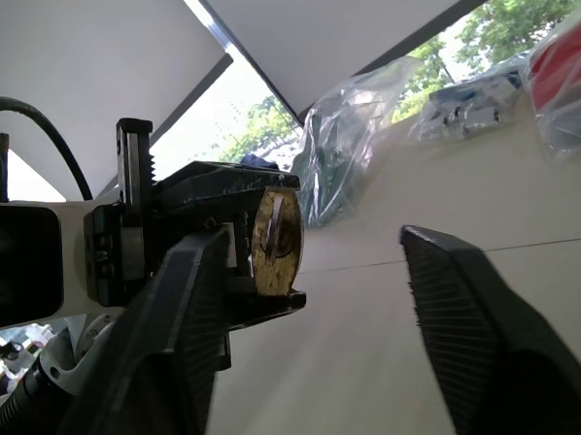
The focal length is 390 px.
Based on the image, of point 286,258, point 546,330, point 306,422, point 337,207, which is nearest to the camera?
point 546,330

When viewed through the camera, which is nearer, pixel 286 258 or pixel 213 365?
pixel 213 365

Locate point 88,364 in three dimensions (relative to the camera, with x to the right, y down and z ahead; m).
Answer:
(-0.119, 0.087, 0.224)

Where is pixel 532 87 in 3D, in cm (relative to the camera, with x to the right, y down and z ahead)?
(24.1, -12.9, 37.8)

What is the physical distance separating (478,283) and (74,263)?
0.14m

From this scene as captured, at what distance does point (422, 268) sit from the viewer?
0.303 ft

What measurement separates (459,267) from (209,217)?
0.312 feet

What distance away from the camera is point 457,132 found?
0.48 meters

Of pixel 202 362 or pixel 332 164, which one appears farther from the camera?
pixel 332 164

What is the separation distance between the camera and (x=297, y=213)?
0.11 m

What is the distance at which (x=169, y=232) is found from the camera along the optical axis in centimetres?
14.9

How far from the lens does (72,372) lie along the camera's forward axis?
22.9 centimetres

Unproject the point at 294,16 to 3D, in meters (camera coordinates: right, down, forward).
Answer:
(0.009, -0.425, 0.795)

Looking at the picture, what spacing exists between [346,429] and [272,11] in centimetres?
80.6

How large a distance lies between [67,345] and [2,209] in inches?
5.54

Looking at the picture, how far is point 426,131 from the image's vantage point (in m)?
0.53

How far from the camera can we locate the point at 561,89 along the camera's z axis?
333mm

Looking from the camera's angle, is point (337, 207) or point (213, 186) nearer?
point (213, 186)

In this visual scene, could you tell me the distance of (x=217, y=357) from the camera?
0.08 meters

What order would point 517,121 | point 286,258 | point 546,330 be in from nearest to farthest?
point 546,330 < point 286,258 < point 517,121

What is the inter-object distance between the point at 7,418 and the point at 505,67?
1.960ft

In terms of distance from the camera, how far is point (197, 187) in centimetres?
13.3
